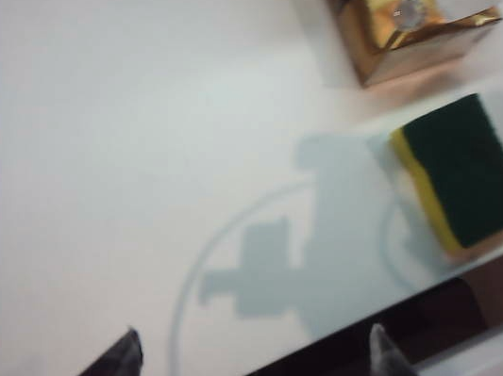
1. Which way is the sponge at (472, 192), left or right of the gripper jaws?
right
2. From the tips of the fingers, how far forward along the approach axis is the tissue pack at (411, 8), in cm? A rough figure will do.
roughly 25 centimeters
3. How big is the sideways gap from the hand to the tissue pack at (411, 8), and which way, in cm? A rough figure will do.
9 centimeters to the right
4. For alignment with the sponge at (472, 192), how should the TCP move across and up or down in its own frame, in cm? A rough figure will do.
14 centimeters to the right, then 8 centimeters down
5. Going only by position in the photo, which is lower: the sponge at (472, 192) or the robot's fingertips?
the robot's fingertips
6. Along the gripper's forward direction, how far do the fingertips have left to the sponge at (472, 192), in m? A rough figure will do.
roughly 0.21 meters
